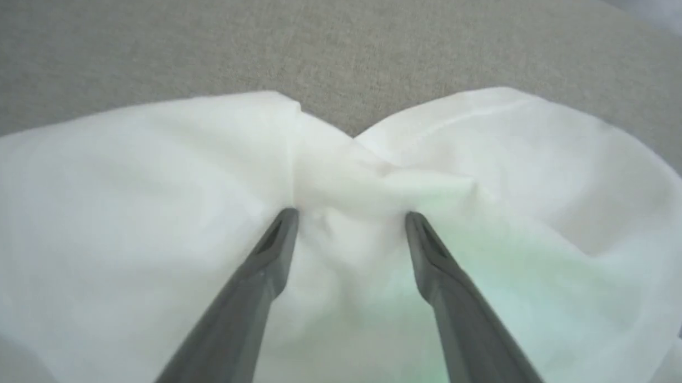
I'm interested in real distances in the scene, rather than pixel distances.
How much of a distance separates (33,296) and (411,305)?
0.134 metres

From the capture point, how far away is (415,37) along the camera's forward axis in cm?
13.8

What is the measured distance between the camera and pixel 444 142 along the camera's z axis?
122mm

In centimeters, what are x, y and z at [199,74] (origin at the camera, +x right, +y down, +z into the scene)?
(-6.1, -5.1, 11.8)

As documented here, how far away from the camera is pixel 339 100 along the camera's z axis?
123 millimetres

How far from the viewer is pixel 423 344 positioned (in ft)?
0.333

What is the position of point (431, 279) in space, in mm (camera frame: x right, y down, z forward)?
(26, 25, 78)

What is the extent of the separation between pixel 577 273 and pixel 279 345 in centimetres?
12.3

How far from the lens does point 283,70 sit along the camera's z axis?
4.84 inches

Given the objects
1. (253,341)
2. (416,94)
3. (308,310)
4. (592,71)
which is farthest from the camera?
(592,71)

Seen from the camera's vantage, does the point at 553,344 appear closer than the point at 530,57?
Yes

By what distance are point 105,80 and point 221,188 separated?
0.072 m

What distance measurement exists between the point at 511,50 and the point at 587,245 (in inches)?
4.13

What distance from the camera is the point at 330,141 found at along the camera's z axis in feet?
0.360

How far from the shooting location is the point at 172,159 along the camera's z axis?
0.338 feet

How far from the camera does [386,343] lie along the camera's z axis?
0.100 meters

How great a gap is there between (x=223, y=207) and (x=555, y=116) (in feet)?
0.533

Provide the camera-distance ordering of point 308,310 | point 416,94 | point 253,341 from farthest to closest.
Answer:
point 416,94 → point 308,310 → point 253,341

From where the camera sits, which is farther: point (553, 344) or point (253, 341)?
point (553, 344)

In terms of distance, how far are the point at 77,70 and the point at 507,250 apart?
196 millimetres

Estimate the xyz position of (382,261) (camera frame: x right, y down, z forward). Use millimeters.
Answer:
(16, 27, 104)

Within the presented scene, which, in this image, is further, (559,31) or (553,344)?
(559,31)

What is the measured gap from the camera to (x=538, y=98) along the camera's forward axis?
13.8 cm
